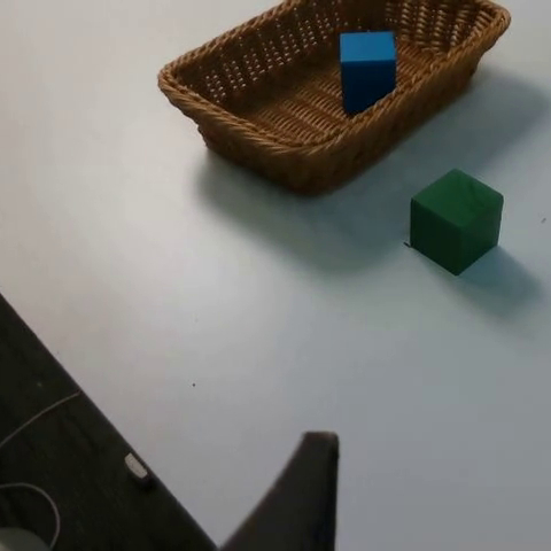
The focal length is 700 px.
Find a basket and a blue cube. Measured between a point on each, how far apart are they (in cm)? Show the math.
Basket: pixel (247, 138), depth: about 54.8 cm
Blue cube: pixel (367, 68), depth: about 61.9 cm
Gap in the image plane: about 12.2 cm
Depth gap = 61.9 - 54.8 = 7.1 cm
Straight-line distance = sqrt(gap in the image plane^2 + depth gap^2) = sqrt(12.2^2 + 7.1^2) = 14.1 cm
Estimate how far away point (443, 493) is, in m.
0.41
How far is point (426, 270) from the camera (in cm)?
53.5
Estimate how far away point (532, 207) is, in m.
0.58
